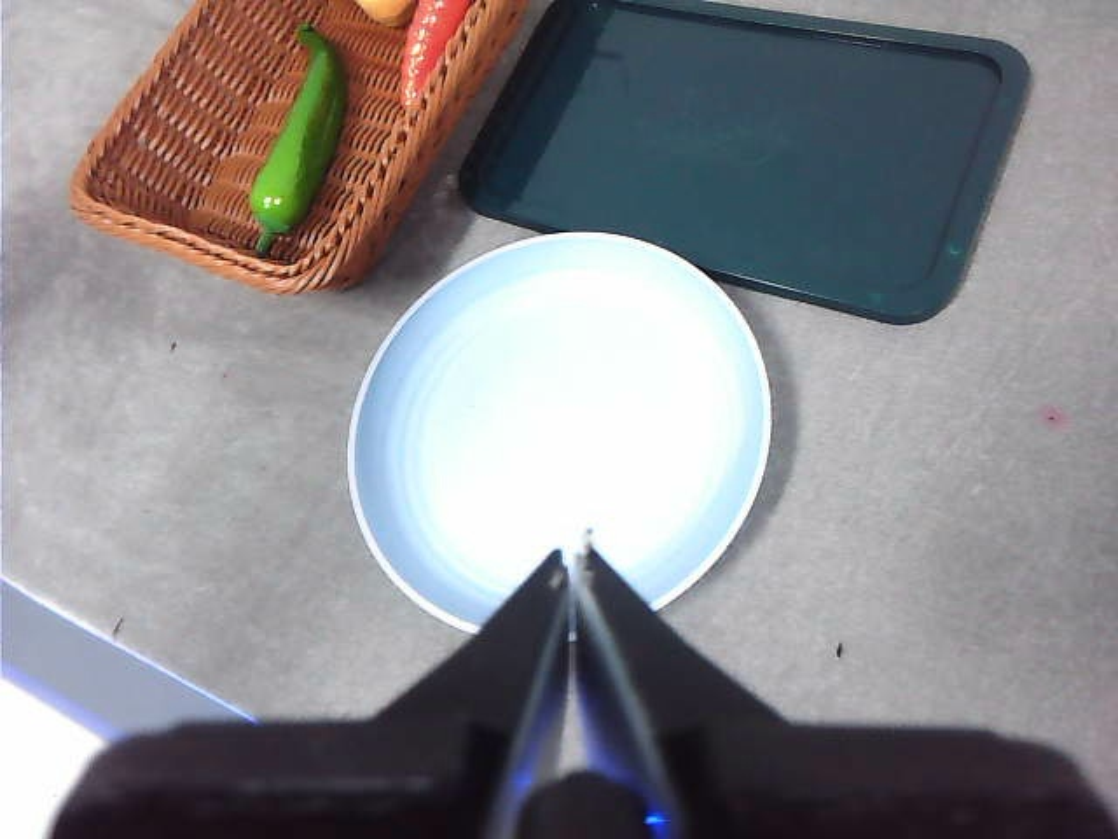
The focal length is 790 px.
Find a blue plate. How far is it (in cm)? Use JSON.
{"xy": [559, 422], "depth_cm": 38.4}
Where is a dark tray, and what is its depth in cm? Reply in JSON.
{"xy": [752, 147], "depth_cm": 41.1}
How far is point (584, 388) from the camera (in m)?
0.39
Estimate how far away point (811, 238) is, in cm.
38.5
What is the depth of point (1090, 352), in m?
0.34
